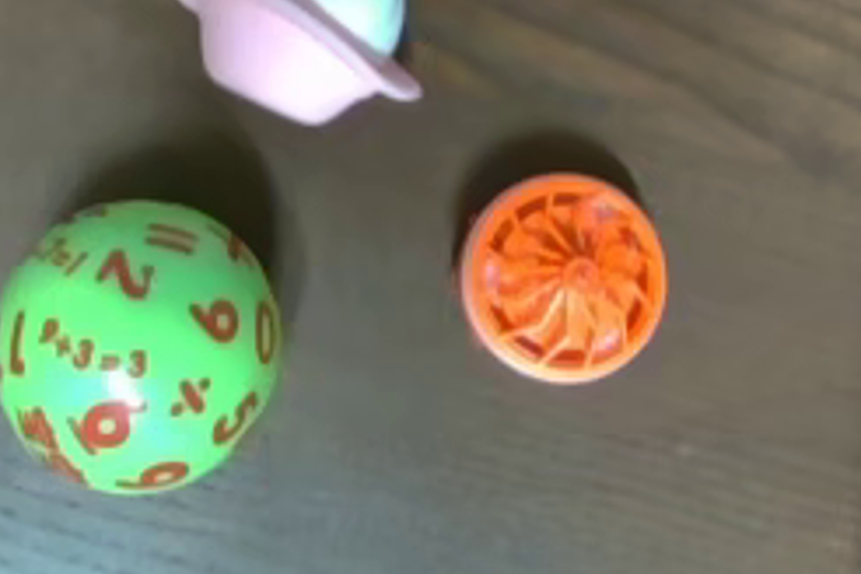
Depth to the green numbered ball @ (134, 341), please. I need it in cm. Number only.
23.1
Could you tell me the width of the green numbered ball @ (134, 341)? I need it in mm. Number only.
60
